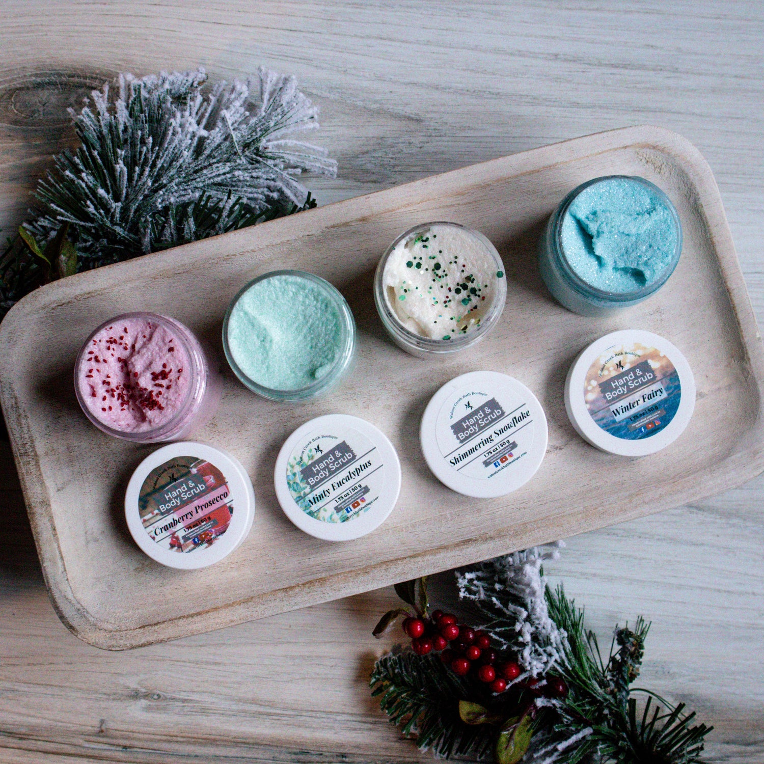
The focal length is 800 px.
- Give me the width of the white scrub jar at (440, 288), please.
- 6.2 cm.
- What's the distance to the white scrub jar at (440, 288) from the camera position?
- 35.7 cm.
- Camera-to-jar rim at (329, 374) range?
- 35.5 cm.
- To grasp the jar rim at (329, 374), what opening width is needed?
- 6.0 cm.
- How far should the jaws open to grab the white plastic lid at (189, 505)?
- 6.0 cm.
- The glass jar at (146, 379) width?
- 5.7 cm.
